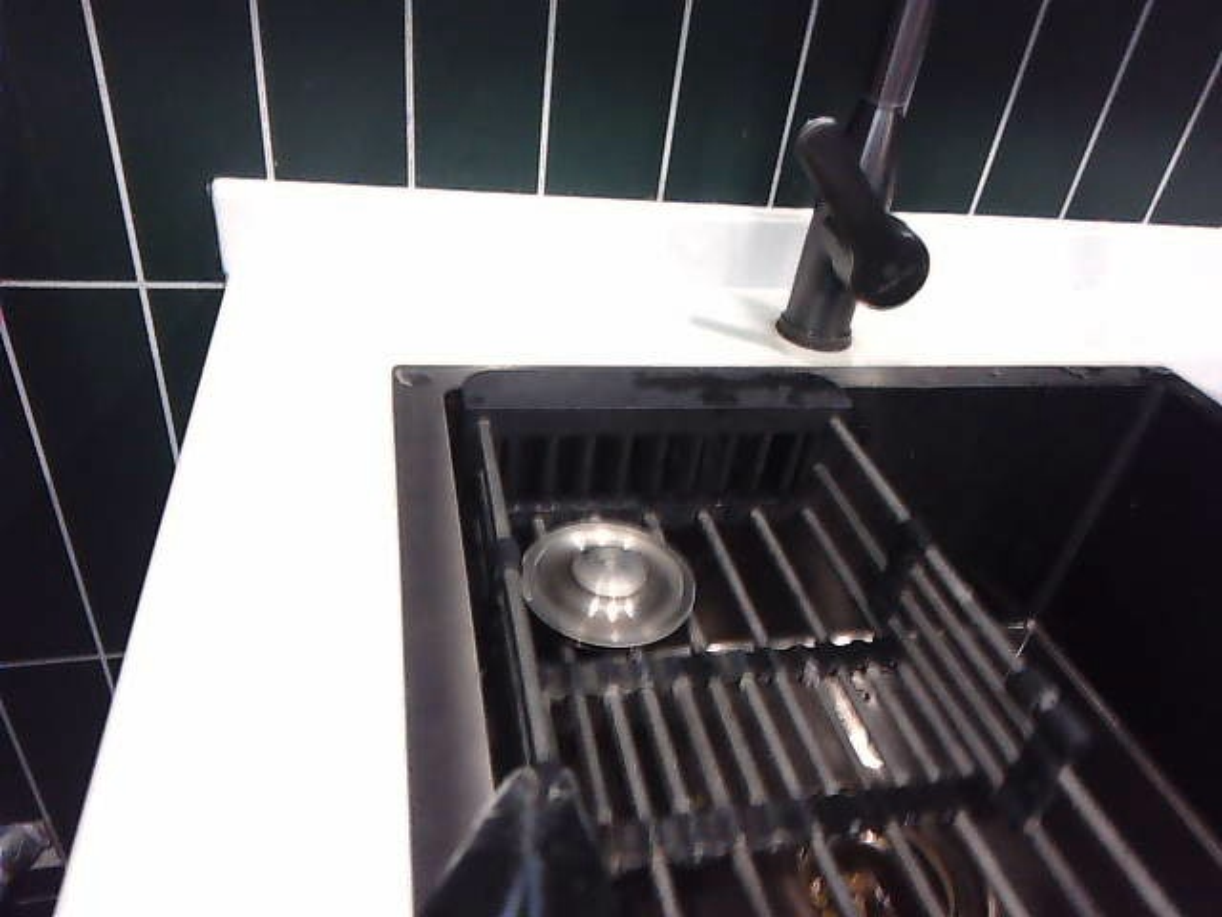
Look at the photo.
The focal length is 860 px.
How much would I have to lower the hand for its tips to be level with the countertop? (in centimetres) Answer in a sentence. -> The drop is 14.3 cm.
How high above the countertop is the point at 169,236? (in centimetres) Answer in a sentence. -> Its height is 2.2 cm.
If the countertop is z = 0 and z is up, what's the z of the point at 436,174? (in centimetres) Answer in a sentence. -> It's 6.5 cm up.
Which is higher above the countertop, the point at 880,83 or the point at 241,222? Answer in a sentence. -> It's the point at 880,83.
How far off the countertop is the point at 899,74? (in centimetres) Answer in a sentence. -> Its height is 15.7 cm.
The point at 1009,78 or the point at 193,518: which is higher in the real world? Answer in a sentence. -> It's the point at 1009,78.
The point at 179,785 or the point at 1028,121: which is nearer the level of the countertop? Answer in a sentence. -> It's the point at 179,785.
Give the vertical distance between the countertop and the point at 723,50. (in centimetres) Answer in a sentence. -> It's 14.7 cm up.
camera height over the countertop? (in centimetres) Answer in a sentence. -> The camera is at 22.8 cm.
